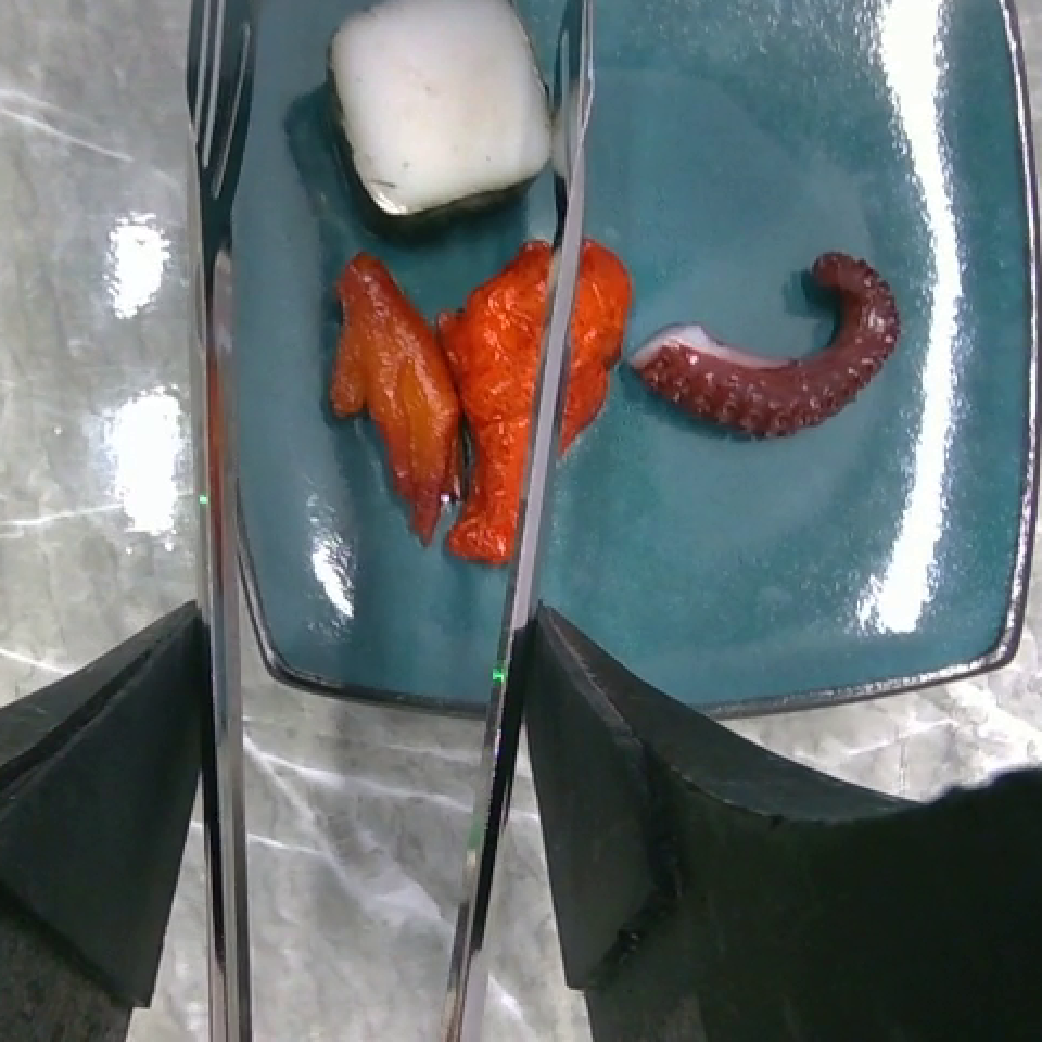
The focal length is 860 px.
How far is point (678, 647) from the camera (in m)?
0.20
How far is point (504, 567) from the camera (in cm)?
19.9
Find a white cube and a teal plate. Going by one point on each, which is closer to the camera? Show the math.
White cube: pixel (439, 103), depth ≈ 17.2 cm
Teal plate: pixel (771, 565), depth ≈ 19.7 cm
Depths: 17.2 < 19.7
Closer: white cube
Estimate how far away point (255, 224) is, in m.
0.19
